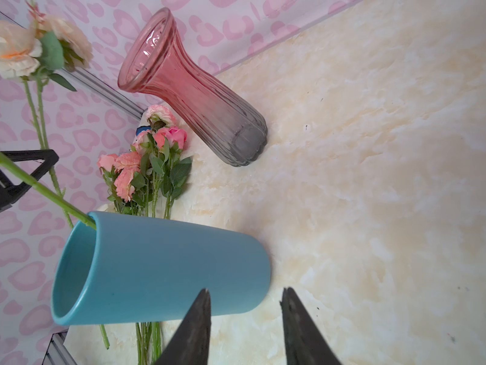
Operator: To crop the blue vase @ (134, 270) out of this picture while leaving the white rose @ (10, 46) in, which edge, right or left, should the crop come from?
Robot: right
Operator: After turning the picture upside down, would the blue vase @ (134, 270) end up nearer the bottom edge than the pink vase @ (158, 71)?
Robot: no
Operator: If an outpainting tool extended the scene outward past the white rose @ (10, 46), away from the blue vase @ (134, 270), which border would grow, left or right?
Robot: left
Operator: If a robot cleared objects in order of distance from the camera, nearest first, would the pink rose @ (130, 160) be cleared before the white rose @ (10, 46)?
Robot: no
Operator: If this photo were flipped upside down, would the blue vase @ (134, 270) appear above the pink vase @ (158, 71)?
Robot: yes
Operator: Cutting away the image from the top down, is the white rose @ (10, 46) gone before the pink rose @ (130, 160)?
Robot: yes
